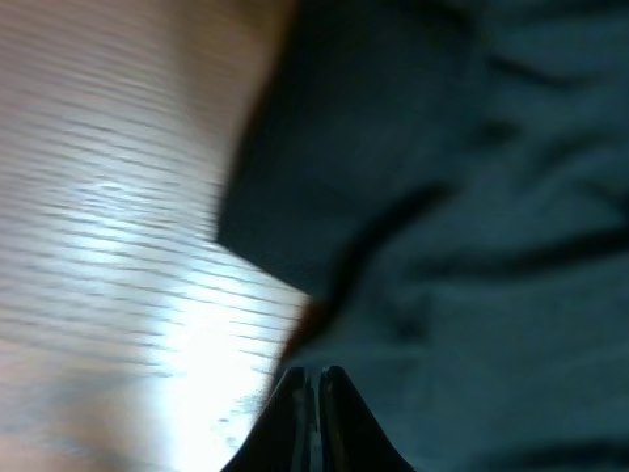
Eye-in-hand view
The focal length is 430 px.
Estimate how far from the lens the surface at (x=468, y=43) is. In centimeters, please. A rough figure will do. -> That's 17 cm.
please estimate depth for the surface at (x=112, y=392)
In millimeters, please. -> Looks like 195 mm.
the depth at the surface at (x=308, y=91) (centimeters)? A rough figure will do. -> 16 cm.
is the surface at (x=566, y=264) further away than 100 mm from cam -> Yep.
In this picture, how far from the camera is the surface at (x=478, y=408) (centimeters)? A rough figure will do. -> 26 cm or so.
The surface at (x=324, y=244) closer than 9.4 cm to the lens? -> Nope.
